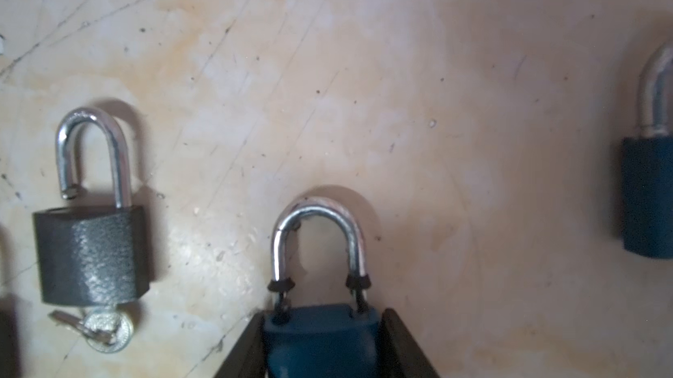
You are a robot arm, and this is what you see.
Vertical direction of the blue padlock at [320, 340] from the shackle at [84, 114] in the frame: down
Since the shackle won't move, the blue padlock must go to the left in the image to meet it.
